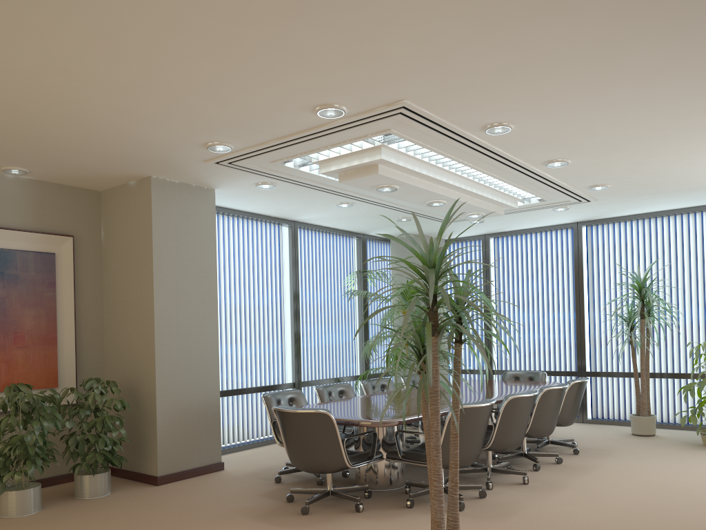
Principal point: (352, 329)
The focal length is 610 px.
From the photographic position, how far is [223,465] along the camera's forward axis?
21.6 ft

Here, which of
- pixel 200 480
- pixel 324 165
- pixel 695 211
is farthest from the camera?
pixel 695 211

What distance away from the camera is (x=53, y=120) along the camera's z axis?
442 centimetres

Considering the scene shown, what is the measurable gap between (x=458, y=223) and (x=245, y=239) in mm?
3235

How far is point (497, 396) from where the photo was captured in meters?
6.30

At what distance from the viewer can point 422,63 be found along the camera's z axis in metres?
3.65

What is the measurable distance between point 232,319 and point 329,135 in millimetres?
3463

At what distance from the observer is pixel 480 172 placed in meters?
6.13

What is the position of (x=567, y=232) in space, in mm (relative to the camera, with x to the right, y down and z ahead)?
(3330, -1516, 9458)

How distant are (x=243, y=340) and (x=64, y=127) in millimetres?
3780

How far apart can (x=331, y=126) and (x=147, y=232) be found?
2.38 m

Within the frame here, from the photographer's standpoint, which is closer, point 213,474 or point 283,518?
point 283,518

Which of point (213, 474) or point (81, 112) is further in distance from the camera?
point (213, 474)

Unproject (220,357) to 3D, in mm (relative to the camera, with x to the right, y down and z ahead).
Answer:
(-1656, 341, 7584)

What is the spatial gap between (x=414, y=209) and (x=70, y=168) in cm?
410

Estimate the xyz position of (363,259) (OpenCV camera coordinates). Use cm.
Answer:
(17, -112, 978)

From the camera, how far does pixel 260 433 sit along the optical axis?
318 inches

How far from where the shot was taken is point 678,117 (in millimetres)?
4703

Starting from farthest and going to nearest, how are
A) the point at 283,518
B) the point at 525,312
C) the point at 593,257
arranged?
the point at 525,312 → the point at 593,257 → the point at 283,518

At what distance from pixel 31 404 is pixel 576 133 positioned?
16.7 ft

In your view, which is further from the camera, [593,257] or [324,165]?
[593,257]

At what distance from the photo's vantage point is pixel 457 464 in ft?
9.79

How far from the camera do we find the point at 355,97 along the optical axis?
13.6 ft
